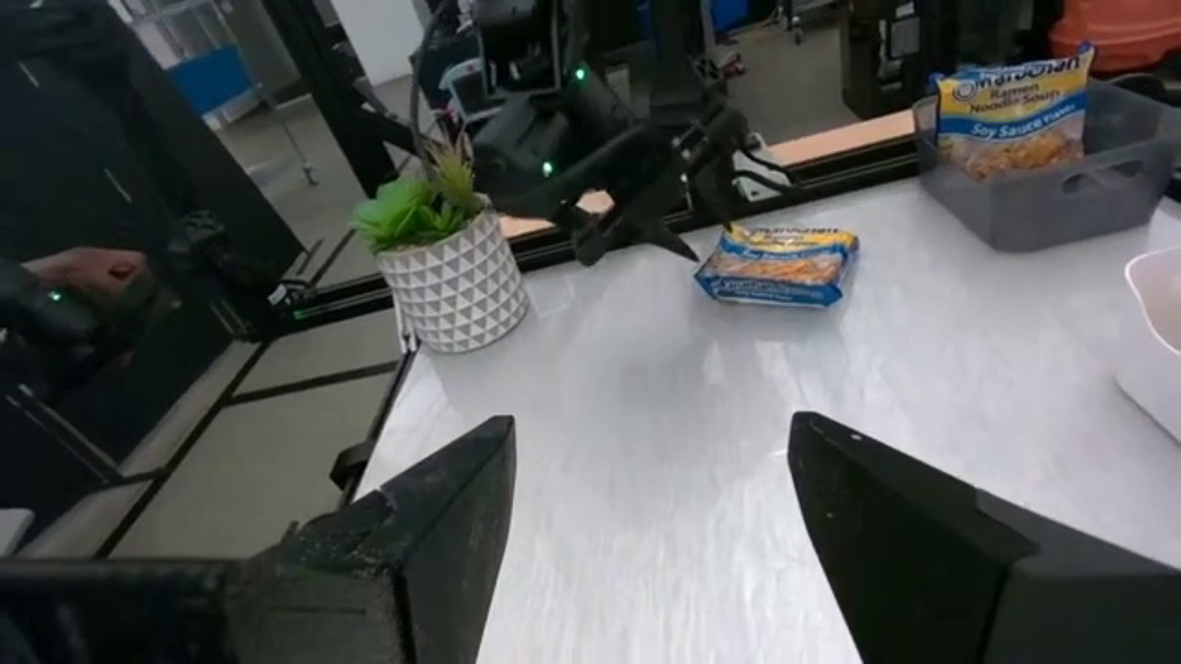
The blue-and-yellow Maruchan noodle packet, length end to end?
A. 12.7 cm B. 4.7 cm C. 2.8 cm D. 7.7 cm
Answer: A.
